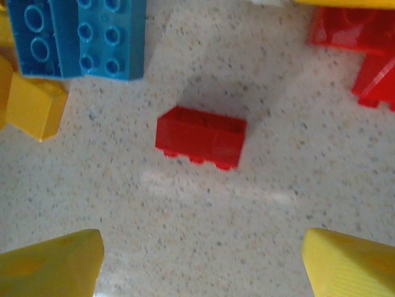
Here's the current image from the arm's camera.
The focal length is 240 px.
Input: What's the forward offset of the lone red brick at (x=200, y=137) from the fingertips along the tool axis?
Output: 2.0 inches
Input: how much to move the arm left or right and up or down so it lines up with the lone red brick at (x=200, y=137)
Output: 0.0 inches to the left, 0.9 inches up
